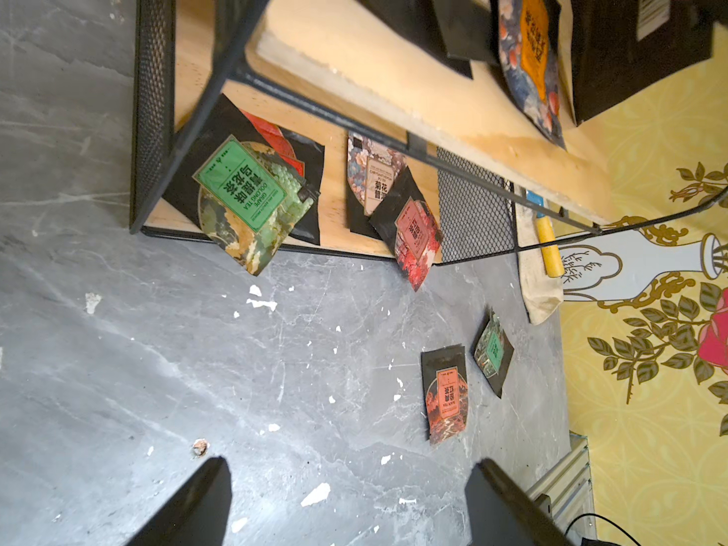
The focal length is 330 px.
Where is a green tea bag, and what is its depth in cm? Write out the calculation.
Pixel: (248, 187)
Endpoints: (213, 239), (282, 160)
Size in pixels = √((282 - 213)² + (239 - 160)²) = 105 px
Real size ≈ 7.2 cm
Depth = focal length × real size / size in pixels = 330 × 7.2 / 105 = 22.6 cm
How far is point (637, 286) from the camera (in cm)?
58.8
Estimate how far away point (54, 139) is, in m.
0.179
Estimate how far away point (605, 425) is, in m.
0.628
